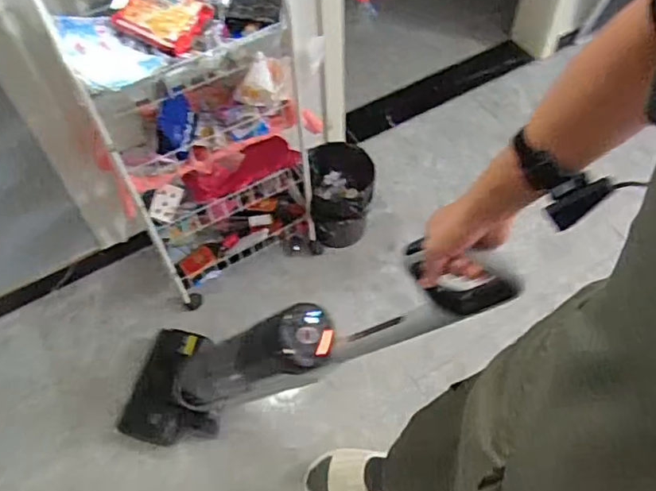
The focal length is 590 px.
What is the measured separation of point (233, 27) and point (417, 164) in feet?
3.468

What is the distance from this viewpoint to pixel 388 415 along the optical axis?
159.2 centimetres

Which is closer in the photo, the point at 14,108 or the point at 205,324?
the point at 14,108

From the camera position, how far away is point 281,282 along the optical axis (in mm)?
1816

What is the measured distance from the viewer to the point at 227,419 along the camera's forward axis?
1559 mm

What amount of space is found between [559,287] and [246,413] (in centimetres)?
94.4

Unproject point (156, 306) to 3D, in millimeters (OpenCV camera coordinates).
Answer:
(-518, 180, 1824)

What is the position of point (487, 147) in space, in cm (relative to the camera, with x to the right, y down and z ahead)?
(55.8, -34.5, 203.2)

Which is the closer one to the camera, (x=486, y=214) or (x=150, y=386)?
(x=486, y=214)

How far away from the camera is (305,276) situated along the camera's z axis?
5.988 feet

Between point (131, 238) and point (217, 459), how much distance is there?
2.322 ft

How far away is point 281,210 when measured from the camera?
1.767 m

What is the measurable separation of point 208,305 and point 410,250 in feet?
3.838

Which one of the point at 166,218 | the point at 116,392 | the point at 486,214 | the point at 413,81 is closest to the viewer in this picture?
the point at 486,214

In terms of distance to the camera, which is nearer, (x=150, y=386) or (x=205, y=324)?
(x=150, y=386)

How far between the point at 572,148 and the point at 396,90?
181.7 centimetres

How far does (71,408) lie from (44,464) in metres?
0.149

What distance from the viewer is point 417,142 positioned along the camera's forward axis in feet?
7.037

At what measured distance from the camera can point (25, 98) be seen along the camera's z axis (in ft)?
4.415

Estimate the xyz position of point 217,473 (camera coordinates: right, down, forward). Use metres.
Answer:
(-0.274, 0.567, 1.540)

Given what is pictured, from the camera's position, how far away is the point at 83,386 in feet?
5.577

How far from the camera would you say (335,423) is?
5.157 feet

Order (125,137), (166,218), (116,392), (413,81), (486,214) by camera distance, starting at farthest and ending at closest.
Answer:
(413,81)
(116,392)
(166,218)
(125,137)
(486,214)
